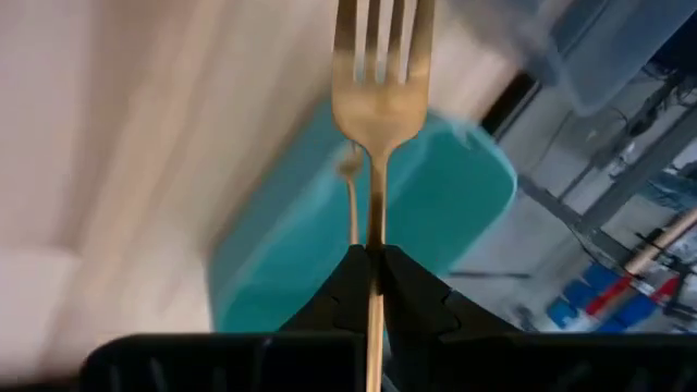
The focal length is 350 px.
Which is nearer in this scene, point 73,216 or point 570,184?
point 73,216

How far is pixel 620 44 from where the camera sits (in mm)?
241

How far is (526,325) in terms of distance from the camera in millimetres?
5071

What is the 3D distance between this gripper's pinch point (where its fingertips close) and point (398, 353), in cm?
3.0

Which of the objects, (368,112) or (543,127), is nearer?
(368,112)

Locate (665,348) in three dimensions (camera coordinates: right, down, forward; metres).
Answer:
(0.032, 0.015, 0.035)

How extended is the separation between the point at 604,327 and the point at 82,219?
5654 millimetres

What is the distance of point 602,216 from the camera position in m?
2.109

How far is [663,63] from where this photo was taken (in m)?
1.780

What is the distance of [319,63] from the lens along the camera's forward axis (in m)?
0.194

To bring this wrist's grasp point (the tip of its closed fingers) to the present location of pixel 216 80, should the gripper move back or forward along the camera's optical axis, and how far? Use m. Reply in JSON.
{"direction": "forward", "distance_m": 0.063}

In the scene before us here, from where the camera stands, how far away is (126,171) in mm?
178

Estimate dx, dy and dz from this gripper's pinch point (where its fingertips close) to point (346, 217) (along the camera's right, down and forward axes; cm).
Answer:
(-1.0, -0.3, 17.8)

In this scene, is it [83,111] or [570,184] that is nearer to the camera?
[83,111]

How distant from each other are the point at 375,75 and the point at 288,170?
0.111 metres

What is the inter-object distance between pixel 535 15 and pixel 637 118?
101.80 inches

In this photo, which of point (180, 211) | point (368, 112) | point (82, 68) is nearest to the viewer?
point (368, 112)

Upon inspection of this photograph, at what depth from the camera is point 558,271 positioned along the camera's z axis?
455.1cm

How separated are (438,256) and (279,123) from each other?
6.03 inches

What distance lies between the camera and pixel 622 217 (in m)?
2.145

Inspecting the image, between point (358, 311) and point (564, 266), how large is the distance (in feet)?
17.167

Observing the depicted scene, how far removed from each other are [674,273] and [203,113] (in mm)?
3001

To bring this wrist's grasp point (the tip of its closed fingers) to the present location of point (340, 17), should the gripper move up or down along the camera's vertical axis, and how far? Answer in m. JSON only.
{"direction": "up", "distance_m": 0.067}

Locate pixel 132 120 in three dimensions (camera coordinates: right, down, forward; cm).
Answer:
(-10.0, -3.6, 16.4)

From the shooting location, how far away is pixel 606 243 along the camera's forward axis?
206.4 centimetres

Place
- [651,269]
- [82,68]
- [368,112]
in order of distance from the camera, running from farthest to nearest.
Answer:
[651,269] > [82,68] > [368,112]

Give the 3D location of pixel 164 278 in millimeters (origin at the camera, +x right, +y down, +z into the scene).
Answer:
(-121, 54, 236)
